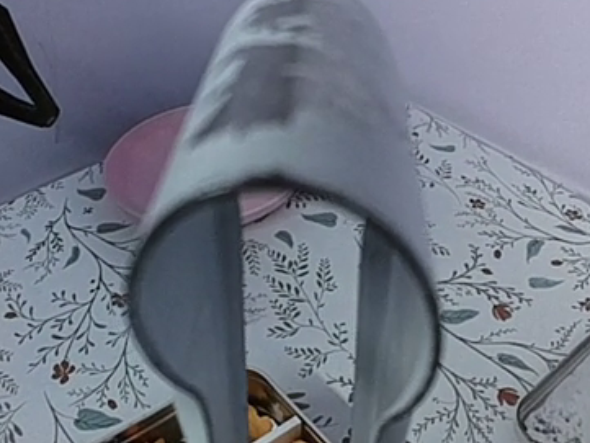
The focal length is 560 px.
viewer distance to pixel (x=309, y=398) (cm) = 35
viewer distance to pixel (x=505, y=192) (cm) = 50
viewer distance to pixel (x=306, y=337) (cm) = 39
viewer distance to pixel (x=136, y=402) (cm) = 35
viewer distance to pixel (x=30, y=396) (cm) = 35
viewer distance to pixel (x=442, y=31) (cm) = 56
